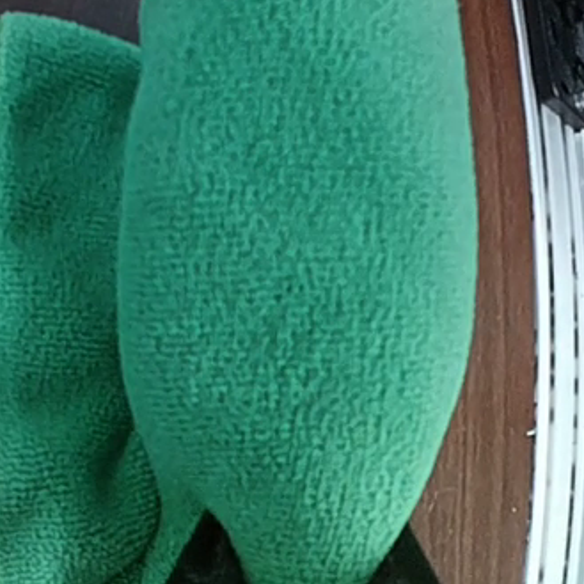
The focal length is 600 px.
Question: my fingertips and the green towel at (x=293, y=229), less than 3 cm apart? True or false?
Answer: False

